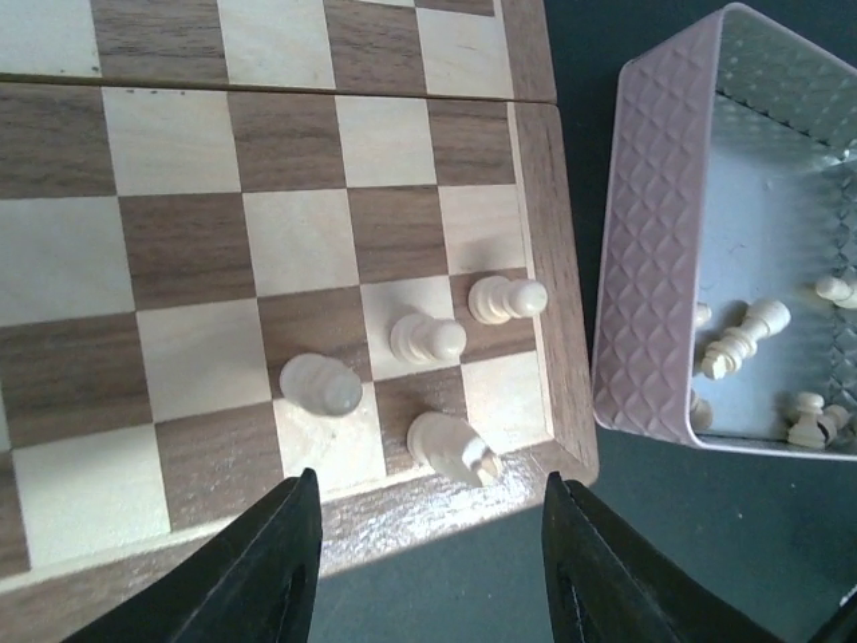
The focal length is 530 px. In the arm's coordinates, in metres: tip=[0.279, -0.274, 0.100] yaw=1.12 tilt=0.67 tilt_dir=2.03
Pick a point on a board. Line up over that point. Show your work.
Board: pixel (197, 237)
Going straight down, the gripper lands at: (336, 448)
Gap right in the image ≈ -0.040 m
Gap up in the image ≈ 0.058 m
Image right, in the arm's axes = (cos(yaw), sin(yaw)) = (cos(1.12), sin(1.12)) = (0.436, 0.900)
Image up, in the arm's axes = (-sin(yaw), cos(yaw)) = (-0.900, 0.436)
Move = gap right * image right + gap up * image up = -0.040 * (0.436, 0.900) + 0.058 * (-0.900, 0.436) = (-0.070, -0.011) m
Goal = tip + move = (0.279, -0.274) + (-0.070, -0.011) = (0.209, -0.285) m
Length of the move = sqrt((-0.070)^2 + (-0.011)^2) = 0.071 m
Already lined up (within 0.02 m)? 0.071 >= 0.02, so no
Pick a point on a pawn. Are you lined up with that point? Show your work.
Pawn: pixel (498, 300)
Going straight down, the gripper lands at: (336, 448)
Gap right in the image ≈ 0.046 m
Gap up in the image ≈ 0.045 m
Image right, in the arm's axes = (cos(yaw), sin(yaw)) = (cos(1.12), sin(1.12)) = (0.436, 0.900)
Image up, in the arm's axes = (-sin(yaw), cos(yaw)) = (-0.900, 0.436)
Move = gap right * image right + gap up * image up = 0.046 * (0.436, 0.900) + 0.045 * (-0.900, 0.436) = (-0.020, 0.061) m
Goal = tip + move = (0.279, -0.274) + (-0.020, 0.061) = (0.259, -0.213) m
Length of the move = sqrt((-0.020)^2 + 0.061^2) = 0.064 m
Lined up (within 0.02 m)? 0.064 >= 0.02, so no
